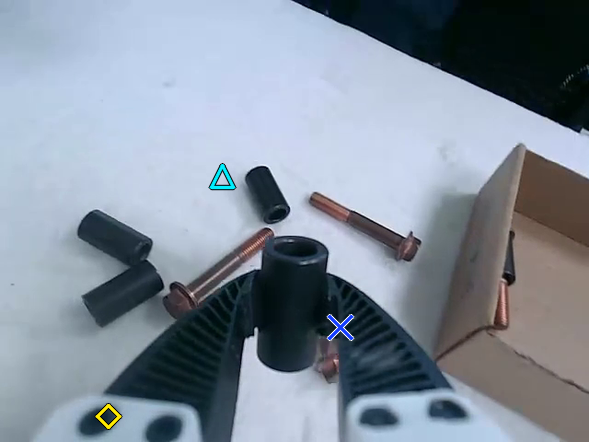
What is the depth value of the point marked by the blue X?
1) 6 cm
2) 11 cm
2)
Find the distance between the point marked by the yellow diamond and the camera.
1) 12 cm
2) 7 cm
2)
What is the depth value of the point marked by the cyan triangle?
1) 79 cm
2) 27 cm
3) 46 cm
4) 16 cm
2)
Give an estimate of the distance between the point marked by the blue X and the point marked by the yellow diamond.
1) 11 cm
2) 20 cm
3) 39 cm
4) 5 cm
4)
